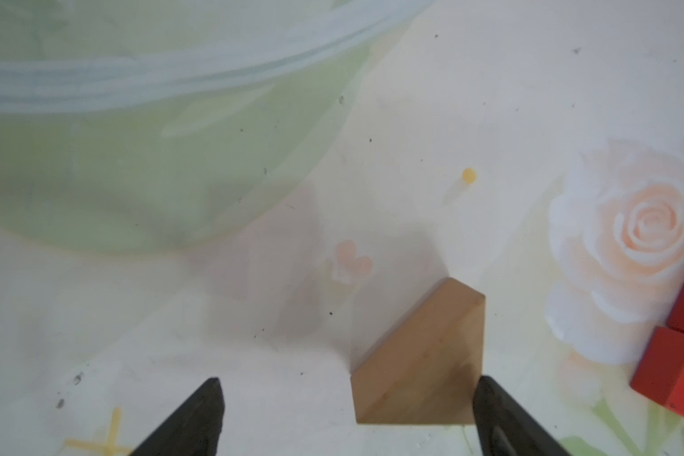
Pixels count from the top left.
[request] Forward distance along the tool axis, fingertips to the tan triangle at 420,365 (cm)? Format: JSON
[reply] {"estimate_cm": 0.8}
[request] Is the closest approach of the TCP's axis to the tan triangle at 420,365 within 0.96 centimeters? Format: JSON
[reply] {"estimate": false}
